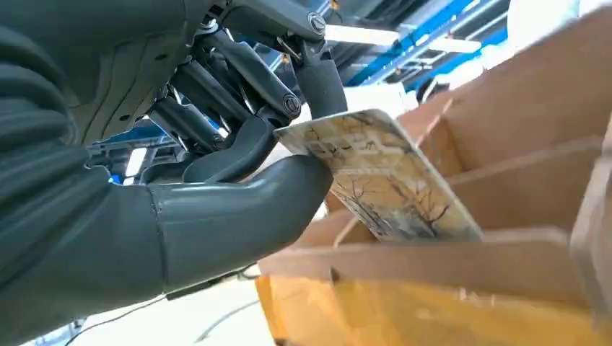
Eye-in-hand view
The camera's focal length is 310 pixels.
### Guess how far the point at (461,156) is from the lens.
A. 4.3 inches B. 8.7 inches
B.

